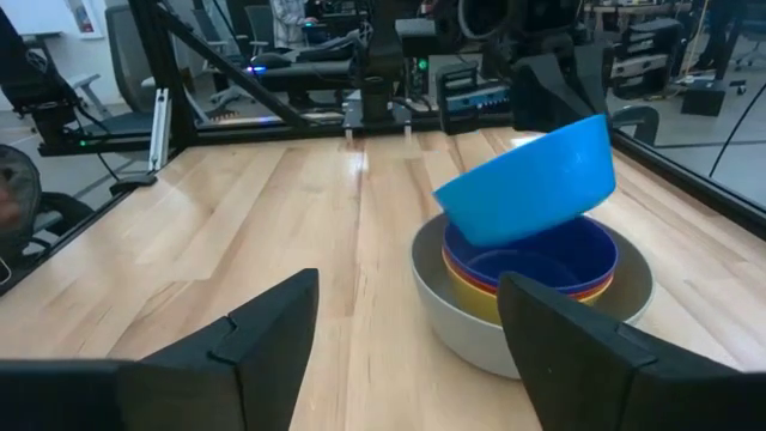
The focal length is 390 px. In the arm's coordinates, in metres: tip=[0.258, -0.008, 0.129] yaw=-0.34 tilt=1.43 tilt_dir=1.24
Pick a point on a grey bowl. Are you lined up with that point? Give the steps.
Grey bowl: pixel (474, 339)
Where the gripper would land if lowered vertically: below the image
Error right in the image ≈ 0.041 m
Error up in the image ≈ 0.089 m
Image right, in the arm's axes = (cos(yaw), sin(yaw)) = (cos(-0.34), sin(-0.34)) = (0.943, -0.333)
Image up, in the arm's axes = (-sin(yaw), cos(yaw)) = (0.333, 0.943)
Move = error right × image right + error up × image up = 0.041 × (0.943, -0.333) + 0.089 × (0.333, 0.943) = (0.068, 0.070) m
Target = tip + move = (0.258, -0.008) + (0.068, 0.070) = (0.326, 0.062) m
Distance to move = √(0.068² + 0.070²) = 0.098 m
Lined up (within 0.02 m)? 0.098 ≥ 0.02, so no
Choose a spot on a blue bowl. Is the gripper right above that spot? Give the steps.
Blue bowl: pixel (546, 181)
Where the gripper would land if lowered vertically: below the image
Error right in the image ≈ 0.070 m
Error up in the image ≈ 0.090 m
Image right, in the arm's axes = (cos(yaw), sin(yaw)) = (cos(-0.34), sin(-0.34)) = (0.943, -0.333)
Image up, in the arm's axes = (-sin(yaw), cos(yaw)) = (0.333, 0.943)
Move = error right × image right + error up × image up = 0.070 × (0.943, -0.333) + 0.090 × (0.333, 0.943) = (0.096, 0.062) m
Target = tip + move = (0.258, -0.008) + (0.096, 0.062) = (0.354, 0.054) m
Distance to move = √(0.096² + 0.062²) = 0.114 m
Lined up (within 0.02 m)? 0.114 ≥ 0.02, so no
